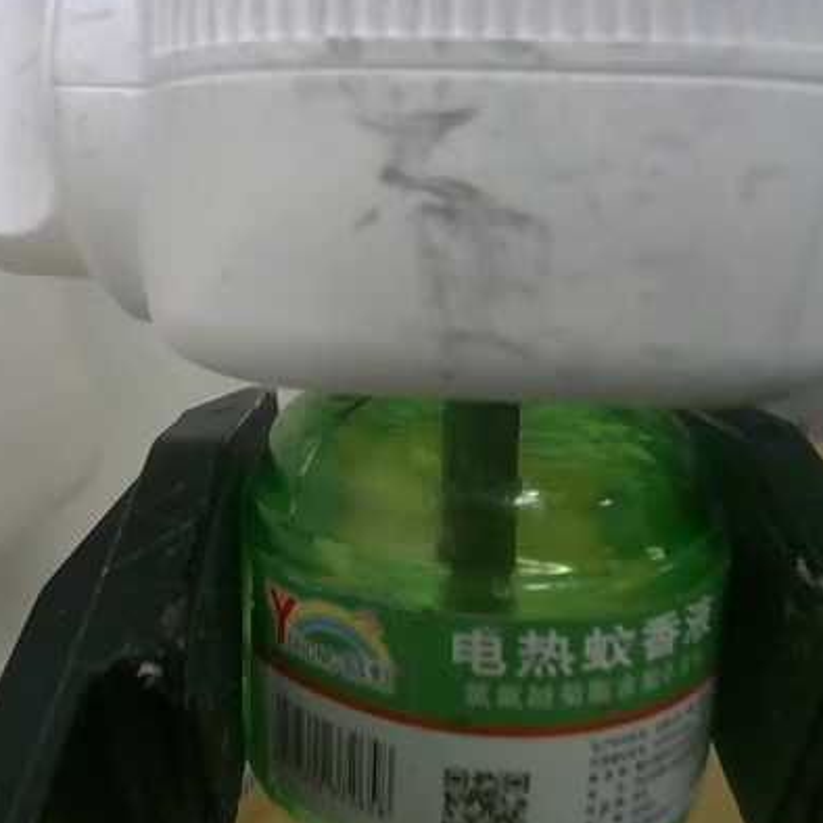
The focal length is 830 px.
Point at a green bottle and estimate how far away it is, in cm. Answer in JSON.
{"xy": [427, 640], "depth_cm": 5.9}
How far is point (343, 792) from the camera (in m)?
0.064
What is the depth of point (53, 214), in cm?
6.7
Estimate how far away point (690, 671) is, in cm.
6.4
